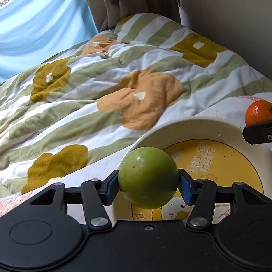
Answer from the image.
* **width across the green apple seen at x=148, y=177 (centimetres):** 4.9
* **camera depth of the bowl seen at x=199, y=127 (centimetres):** 21.1
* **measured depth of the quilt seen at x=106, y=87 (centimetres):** 59.1
